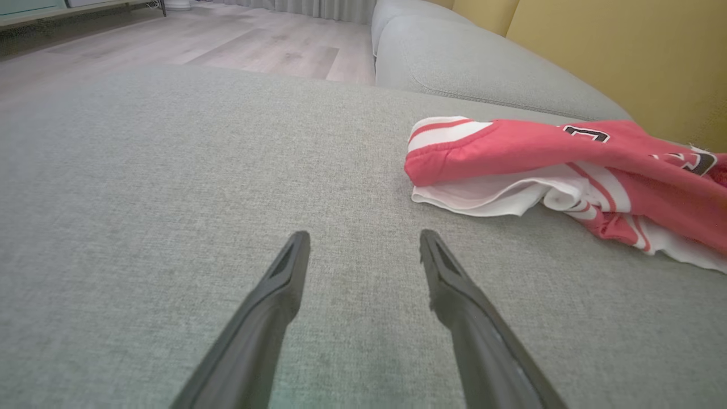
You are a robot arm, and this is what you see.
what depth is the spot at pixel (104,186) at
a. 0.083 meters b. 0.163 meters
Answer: b.
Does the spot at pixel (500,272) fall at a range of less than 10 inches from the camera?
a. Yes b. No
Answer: a.
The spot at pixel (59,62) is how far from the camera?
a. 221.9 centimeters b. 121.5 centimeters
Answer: b.
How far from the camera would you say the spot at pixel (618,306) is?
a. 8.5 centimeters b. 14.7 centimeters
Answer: b.
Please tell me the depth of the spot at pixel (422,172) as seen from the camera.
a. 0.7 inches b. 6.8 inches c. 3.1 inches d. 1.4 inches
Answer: b.
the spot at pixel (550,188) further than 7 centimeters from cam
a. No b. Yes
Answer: b.
